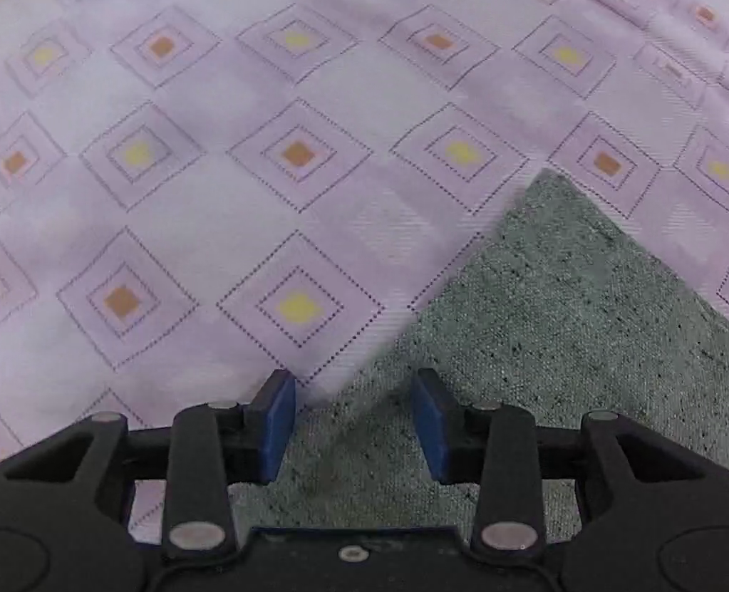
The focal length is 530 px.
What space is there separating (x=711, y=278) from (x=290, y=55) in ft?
0.710

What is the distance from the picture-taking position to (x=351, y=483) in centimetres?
16.3

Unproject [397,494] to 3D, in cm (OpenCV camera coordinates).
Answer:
(1.1, 6.4, 16.2)

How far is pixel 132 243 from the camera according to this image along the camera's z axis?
19.0 cm

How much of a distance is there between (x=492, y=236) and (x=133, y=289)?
0.443 feet

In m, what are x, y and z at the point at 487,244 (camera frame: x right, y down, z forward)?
(0.045, -0.018, 0.191)

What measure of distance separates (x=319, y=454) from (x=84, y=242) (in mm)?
122

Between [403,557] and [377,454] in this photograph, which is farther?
[377,454]

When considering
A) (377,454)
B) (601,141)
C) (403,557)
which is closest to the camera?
(403,557)

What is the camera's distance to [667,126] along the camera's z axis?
22.8cm

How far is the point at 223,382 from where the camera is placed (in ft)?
0.580

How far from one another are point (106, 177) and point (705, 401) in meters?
0.259

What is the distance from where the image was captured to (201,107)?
21.1cm

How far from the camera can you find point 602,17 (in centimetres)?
25.0

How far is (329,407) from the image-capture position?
170 mm

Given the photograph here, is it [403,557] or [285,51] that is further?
[285,51]

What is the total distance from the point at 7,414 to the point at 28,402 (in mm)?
12

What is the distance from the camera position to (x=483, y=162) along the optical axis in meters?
0.210

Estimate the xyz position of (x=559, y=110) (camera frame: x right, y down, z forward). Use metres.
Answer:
(0.091, -0.084, 0.224)

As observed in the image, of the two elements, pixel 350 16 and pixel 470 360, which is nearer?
pixel 470 360

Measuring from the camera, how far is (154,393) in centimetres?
17.4

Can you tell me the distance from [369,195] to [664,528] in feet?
0.546

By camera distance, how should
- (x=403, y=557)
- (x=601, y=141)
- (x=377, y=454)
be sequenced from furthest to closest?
(x=601, y=141)
(x=377, y=454)
(x=403, y=557)
